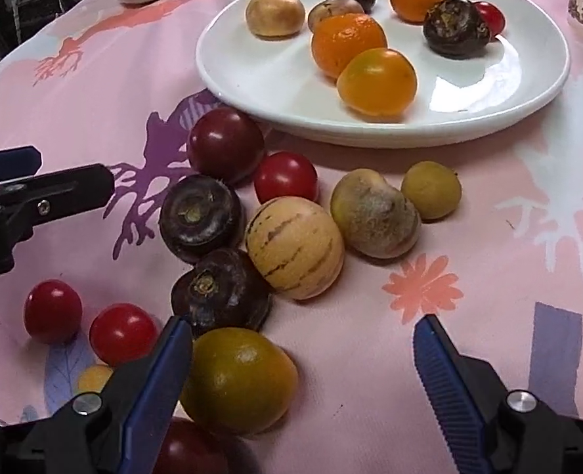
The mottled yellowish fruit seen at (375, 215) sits 0.150 meters from the camera.
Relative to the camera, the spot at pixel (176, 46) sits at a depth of 0.322 meters.
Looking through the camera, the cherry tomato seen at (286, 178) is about 0.177 meters away.
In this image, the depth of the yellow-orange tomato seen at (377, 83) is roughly 0.190 meters.
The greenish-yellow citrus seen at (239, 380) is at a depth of 0.120 meters.
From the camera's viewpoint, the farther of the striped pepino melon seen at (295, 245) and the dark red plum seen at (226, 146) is the dark red plum.
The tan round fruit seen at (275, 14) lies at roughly 0.267 meters from the camera.
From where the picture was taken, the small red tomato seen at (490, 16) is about 0.233 meters away.
